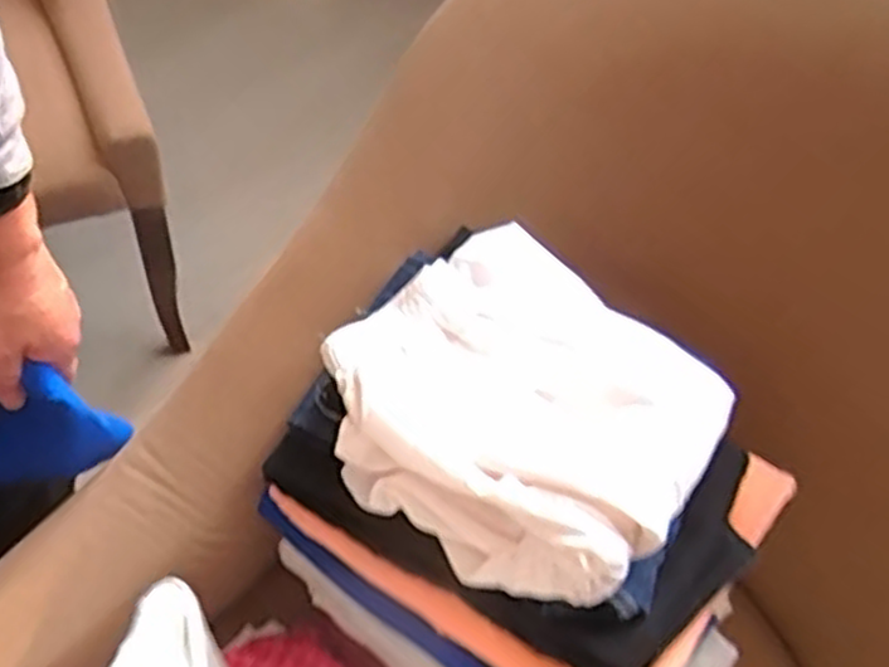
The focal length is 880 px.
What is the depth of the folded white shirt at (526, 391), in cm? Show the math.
Edges: (346, 325), (654, 555)
True size ≈ 23.6 cm
Size in the image = √((654 - 346)² + (555 - 325)²) = 384 px
Distance from the camera = focal length × true size / size in the image = 880 × 23.6 / 384 = 54.1 cm
